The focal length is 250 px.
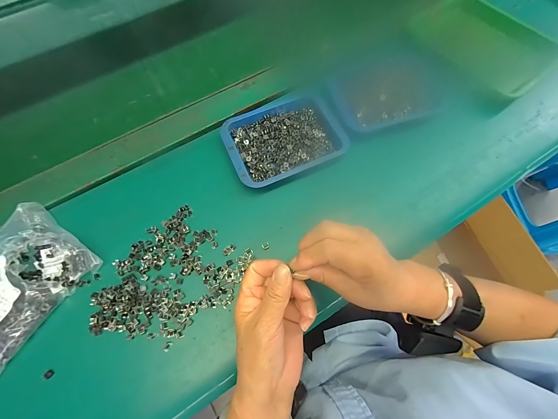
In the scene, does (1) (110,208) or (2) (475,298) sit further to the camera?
(1) (110,208)

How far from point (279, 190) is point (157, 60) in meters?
0.327

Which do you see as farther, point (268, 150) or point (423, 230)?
point (268, 150)

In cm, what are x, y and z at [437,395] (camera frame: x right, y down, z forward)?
(13.7, 16.1, 21.5)

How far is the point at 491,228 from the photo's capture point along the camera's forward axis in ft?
2.722

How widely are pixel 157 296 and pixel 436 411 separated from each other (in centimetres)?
28.8

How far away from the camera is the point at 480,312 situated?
247 mm

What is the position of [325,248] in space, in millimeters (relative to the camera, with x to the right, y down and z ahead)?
(38, 32, 204)

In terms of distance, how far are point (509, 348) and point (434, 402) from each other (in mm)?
100

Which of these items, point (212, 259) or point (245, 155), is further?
point (245, 155)

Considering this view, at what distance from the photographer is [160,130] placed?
0.369 meters

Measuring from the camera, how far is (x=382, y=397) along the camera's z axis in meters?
0.244

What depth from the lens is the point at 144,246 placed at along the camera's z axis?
1.007 feet

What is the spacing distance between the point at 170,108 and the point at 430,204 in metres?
0.412

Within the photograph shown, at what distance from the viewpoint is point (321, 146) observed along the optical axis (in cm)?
35.8

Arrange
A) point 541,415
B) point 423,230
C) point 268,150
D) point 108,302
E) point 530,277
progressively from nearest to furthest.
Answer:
point 541,415 < point 108,302 < point 423,230 < point 268,150 < point 530,277

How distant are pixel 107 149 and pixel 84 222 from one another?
108 millimetres

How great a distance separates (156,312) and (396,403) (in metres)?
0.258

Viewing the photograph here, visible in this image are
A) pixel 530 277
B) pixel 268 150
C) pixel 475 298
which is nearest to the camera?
pixel 475 298

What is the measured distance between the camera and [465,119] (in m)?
0.408

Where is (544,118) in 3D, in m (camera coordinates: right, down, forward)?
(0.403, -0.138, 0.377)

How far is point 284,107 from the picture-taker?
1.227ft

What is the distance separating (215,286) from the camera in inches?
11.39
